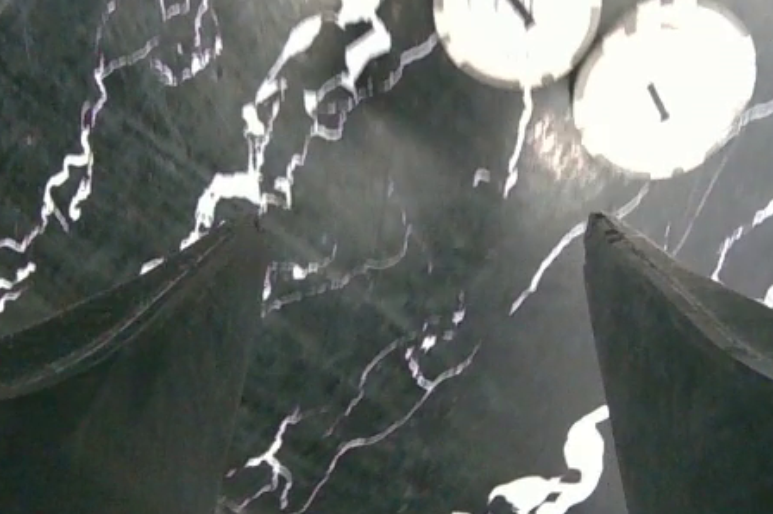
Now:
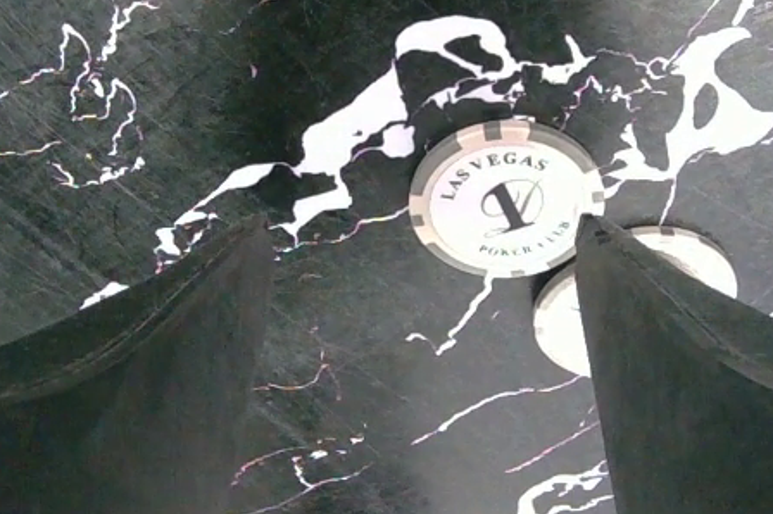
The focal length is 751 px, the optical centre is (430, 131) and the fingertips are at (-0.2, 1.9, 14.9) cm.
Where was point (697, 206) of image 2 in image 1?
out of view
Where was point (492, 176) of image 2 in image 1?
out of view
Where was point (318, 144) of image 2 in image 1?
out of view
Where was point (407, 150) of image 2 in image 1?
out of view
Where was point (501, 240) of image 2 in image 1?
[522, 43]
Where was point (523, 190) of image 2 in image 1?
out of view
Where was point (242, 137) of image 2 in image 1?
out of view
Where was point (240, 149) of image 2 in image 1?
[293, 10]
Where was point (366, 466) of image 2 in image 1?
[475, 350]
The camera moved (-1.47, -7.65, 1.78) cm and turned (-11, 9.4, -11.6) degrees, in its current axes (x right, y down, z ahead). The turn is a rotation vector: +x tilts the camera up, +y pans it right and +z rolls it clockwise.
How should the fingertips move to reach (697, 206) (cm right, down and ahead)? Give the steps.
Same point in image 1: out of view, so can't triangulate
Estimated depth: about 15.6 cm
Right of the camera = (x - centre x) * depth / focal length = (697 - 430) * 15.6 / 751 = 5.5 cm
Down from the camera = (y - centre y) * depth / focal length = (206 - 131) * 15.6 / 751 = 1.6 cm
From the fingertips = (right, down, depth) - fingertips = (5.5, 1.6, 15.6) - (-0.2, 1.9, 14.9) = (5.7, -0.3, 0.7) cm
Between the fingers? no
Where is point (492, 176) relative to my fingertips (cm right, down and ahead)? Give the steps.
Same point in image 1: out of view, so can't triangulate
Estimated depth: about 14.9 cm
Right of the camera = (x - centre x) * depth / focal length = (492 - 430) * 14.9 / 751 = 1.2 cm
Down from the camera = (y - centre y) * depth / focal length = (176 - 131) * 14.9 / 751 = 0.9 cm
From the fingertips = (right, down, depth) - fingertips = (1.2, 0.9, 14.9) - (-0.2, 1.9, 14.9) = (1.4, -1.0, 0.0) cm
Between the fingers? maybe
